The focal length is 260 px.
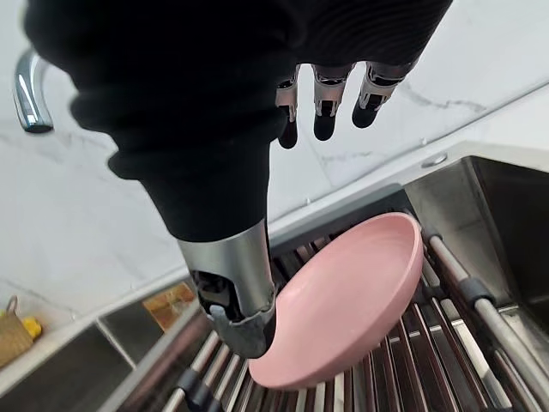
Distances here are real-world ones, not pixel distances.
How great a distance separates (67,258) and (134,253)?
0.597ft

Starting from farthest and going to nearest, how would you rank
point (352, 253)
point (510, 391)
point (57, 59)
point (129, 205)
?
point (129, 205)
point (352, 253)
point (510, 391)
point (57, 59)

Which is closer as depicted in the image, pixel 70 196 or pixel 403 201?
pixel 403 201

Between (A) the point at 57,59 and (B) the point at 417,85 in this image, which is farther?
(B) the point at 417,85

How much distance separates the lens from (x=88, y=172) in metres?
0.534

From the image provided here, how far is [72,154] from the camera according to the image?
518 mm

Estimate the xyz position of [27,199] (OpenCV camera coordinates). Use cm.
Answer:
(-52.7, -3.6, 56.3)

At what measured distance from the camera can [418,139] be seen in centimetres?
41.8

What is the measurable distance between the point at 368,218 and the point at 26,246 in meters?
0.766

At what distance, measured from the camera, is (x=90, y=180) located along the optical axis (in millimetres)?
539

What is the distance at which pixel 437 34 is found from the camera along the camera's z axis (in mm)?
376

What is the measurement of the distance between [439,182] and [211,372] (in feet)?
0.981

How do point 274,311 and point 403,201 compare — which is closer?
point 274,311

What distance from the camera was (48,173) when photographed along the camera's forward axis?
21.13 inches

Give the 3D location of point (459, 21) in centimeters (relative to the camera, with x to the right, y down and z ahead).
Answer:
(27.4, -28.0, 36.7)

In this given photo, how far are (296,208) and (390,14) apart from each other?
1.406 feet

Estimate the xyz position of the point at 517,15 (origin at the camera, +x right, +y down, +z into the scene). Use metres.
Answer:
(0.353, -0.285, 0.351)

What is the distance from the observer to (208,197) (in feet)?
0.173

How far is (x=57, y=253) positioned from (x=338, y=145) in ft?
2.204

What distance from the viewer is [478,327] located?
0.142 meters

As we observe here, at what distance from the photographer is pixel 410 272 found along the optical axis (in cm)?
14.3

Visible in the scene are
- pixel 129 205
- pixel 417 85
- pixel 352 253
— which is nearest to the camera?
pixel 352 253
